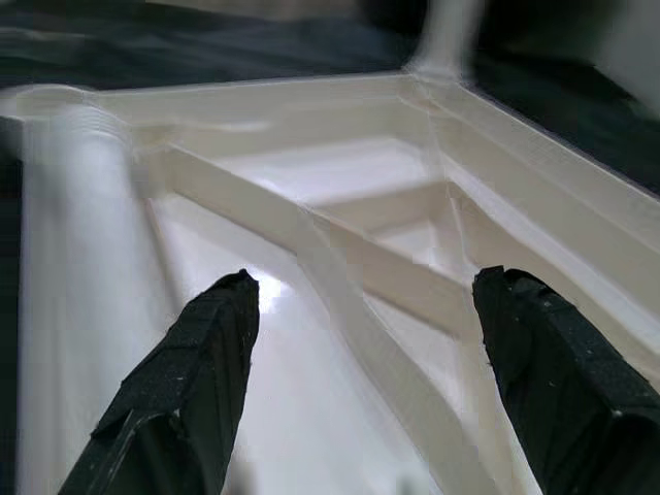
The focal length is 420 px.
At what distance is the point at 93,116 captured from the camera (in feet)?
0.762

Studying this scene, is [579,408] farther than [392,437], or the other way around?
[392,437]

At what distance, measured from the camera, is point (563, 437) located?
7.0 centimetres

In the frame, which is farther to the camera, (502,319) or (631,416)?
(502,319)

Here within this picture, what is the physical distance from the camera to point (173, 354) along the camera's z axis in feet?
0.227

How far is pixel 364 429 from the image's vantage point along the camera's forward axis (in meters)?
0.150

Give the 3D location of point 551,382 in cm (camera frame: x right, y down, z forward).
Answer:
(3.7, 2.4, 7.2)

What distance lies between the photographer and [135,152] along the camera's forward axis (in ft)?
0.749

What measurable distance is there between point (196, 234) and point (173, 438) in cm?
16.4

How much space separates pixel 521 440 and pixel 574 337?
2.9 centimetres

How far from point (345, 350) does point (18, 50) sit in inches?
16.19

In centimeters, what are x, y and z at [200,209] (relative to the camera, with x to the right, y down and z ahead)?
(-7.2, -1.8, 22.8)

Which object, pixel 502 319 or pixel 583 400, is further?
pixel 502 319

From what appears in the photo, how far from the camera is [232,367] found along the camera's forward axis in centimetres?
8.2

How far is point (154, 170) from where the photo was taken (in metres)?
0.231

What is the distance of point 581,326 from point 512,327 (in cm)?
1.5

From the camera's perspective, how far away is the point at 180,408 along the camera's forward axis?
6.0cm
